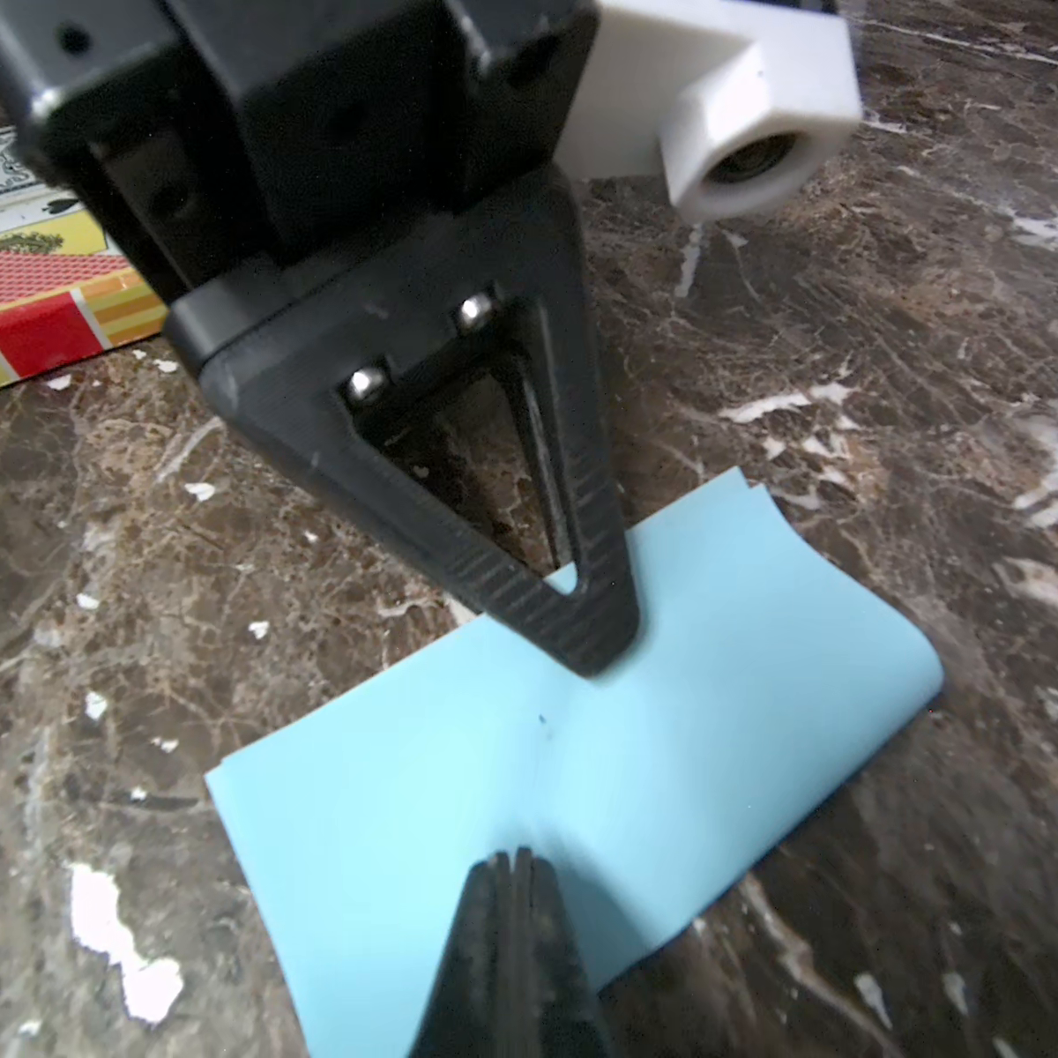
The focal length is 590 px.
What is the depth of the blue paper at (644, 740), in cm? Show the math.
Real span ≈ 13.0 cm
Edge pixels: (276, 950), (884, 604)
Span in the image = √((884 - 276)² + (950 - 604)²) = 700 px
Distance = focal length × real span / span in the image = 590 × 13.0 / 700 = 11.0 cm
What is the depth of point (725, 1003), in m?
0.093
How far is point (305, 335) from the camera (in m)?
0.088
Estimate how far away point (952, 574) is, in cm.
13.5
